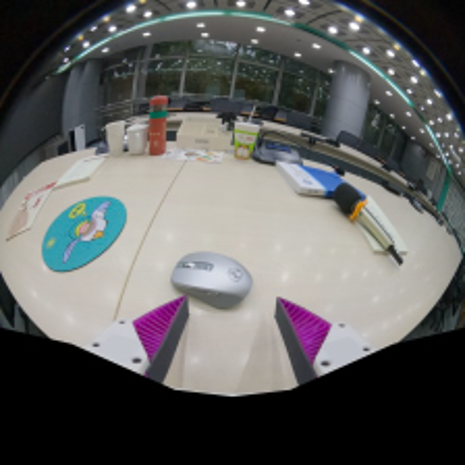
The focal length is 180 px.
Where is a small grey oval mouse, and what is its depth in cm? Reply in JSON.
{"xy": [216, 279], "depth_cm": 20.1}
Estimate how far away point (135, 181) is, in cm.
41.0
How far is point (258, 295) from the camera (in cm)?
22.4
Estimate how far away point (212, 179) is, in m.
0.458
